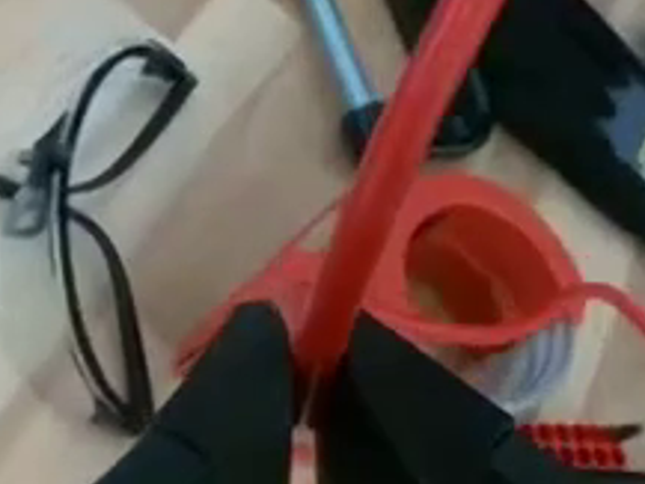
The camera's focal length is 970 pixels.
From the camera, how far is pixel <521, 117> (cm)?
43.9 cm
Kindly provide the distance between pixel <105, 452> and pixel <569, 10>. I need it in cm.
30.0 cm
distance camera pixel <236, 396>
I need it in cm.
7.9 cm
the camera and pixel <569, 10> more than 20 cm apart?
Yes
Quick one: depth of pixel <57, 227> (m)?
0.325 m
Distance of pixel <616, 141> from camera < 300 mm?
No
